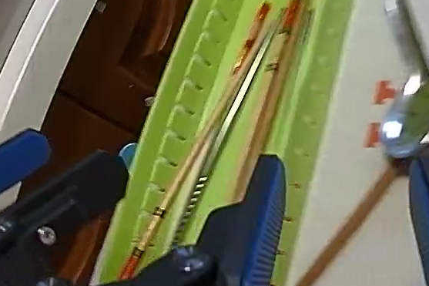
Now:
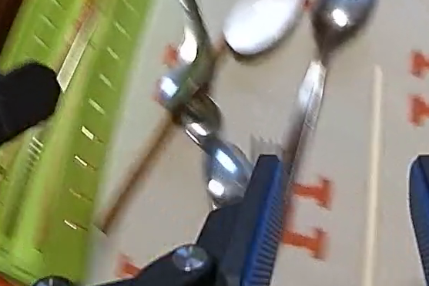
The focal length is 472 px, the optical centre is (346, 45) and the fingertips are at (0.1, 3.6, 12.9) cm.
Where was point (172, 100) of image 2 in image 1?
[401, 148]
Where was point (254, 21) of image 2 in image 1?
out of view
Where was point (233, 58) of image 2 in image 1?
out of view
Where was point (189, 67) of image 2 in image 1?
[413, 109]
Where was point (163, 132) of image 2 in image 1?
[381, 182]
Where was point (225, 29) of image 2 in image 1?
out of view
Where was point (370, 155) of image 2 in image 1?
out of view
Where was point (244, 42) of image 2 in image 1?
out of view
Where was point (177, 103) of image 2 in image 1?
[408, 152]
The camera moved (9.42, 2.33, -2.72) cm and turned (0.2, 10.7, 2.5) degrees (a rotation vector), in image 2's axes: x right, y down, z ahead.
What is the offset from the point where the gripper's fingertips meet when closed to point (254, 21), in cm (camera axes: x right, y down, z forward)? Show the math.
Match in image 1: out of view, so can't triangulate
Estimated depth ~ 30.3 cm
Right of the camera = (x - centre x) * depth / focal length = (254 - 346) * 30.3 / 472 = -5.9 cm
Down from the camera = (y - centre y) * depth / focal length = (21 - 45) * 30.3 / 472 = -1.5 cm
Offset = (right, down, depth) - fingertips = (-5.9, -1.5, 30.3) - (0.1, 3.6, 12.9) = (-6.0, -5.1, 17.4) cm
Would closing now pinch that exact spot? no
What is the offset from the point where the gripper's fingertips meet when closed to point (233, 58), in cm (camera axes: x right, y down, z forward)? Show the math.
Match in image 1: out of view, so can't triangulate
Estimated depth ~ 30.7 cm
Right of the camera ~ -7.5 cm
Down from the camera ~ 0.8 cm
Offset = (right, down, depth) - fingertips = (-7.5, 0.8, 30.7) - (0.1, 3.6, 12.9) = (-7.6, -2.8, 17.8) cm
Would closing now pinch that exact spot? no
